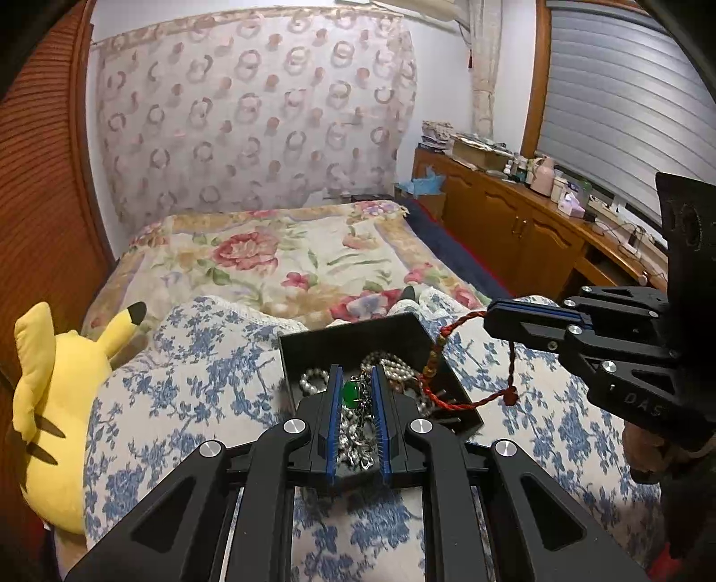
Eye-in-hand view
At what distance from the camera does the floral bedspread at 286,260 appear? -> 93.3 cm.
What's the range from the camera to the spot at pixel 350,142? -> 176.2 cm.
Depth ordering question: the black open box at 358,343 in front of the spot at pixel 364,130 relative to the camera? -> Yep.
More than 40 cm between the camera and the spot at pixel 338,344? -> Nope.
